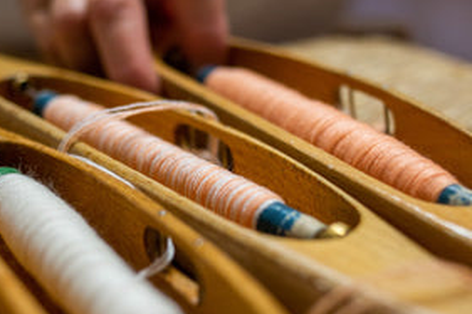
how far away is the white yarn at (96, 286) from the camera in this shot
In cm, please. Number only.
Answer: 28.2
How far away does the orange yarn at (333, 131) sit from the point where this was shot in cm? Number only.
Answer: 36.9
